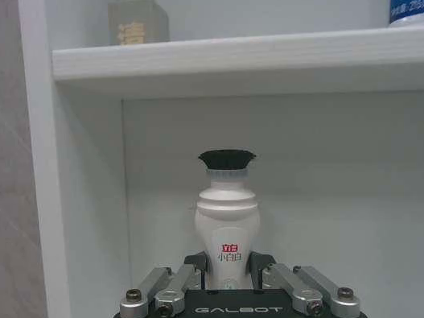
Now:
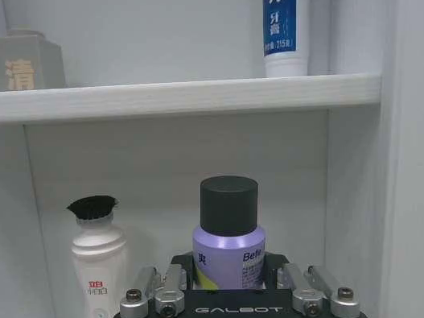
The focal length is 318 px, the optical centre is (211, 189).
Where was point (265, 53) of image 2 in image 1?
[391, 19]
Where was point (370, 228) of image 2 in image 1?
out of view
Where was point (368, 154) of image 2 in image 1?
out of view
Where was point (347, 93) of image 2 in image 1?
out of view
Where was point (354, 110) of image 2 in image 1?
out of view
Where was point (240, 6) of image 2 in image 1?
out of view
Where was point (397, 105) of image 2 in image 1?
out of view
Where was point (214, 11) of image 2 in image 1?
out of view
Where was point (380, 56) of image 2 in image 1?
out of view
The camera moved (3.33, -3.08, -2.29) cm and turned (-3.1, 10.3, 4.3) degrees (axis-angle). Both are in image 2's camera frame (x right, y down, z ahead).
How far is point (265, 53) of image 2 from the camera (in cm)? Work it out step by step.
Same point in image 1: (391, 19)
Lens distortion: small
Corrected for the turn = (391, 19) rotated by (3.1, -10.3, -4.3) degrees = (313, 0)
Shift in y = 0 - 53 = -53 px
Pixels from centre = 0 - 189 = -189 px
Depth = (focal length * move down - pixels from centre * move ahead) / shift = (318 * (-3.08) - (-189) * (-2.29)) / (-53) = (-979.44 - 432.81) / (-53) = -1412.25 / (-53) = 26.6 cm
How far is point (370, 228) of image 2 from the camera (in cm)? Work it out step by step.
Same point in image 1: out of view, so can't triangulate
Depth by eye ≈ 19.9 cm
